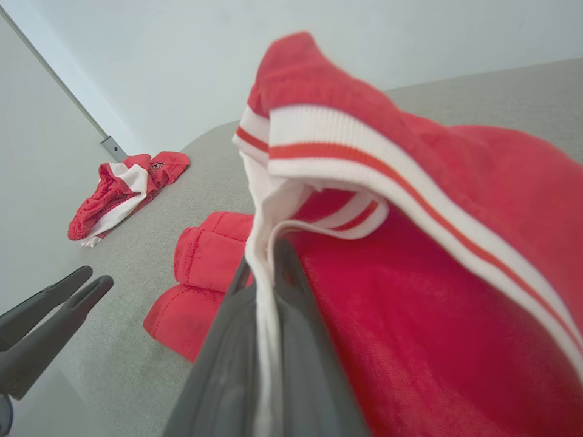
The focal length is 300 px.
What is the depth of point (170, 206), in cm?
39.8
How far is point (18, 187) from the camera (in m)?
0.843
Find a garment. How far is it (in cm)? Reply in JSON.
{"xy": [132, 179], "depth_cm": 43.7}
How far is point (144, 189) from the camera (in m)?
0.439
